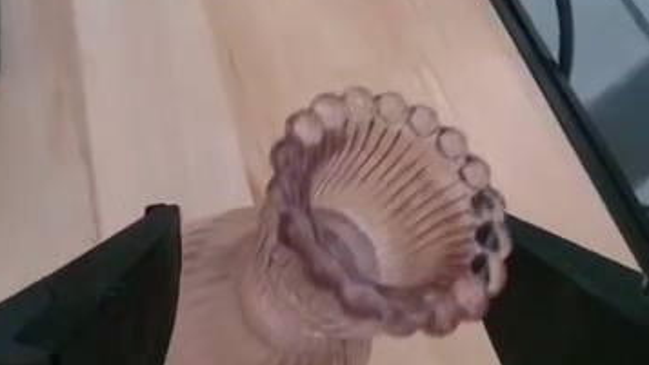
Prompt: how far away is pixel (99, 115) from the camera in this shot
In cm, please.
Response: It's roughly 17.7 cm from the lens.

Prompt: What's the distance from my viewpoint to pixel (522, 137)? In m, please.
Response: I'd estimate 0.258 m.

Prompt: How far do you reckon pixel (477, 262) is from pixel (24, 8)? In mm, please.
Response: roughly 169 mm

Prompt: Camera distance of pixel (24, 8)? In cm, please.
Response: Looks like 18.3 cm.

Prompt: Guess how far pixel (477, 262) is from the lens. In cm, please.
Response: Estimated at 8.7 cm.

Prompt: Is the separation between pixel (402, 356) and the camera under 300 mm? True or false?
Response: true

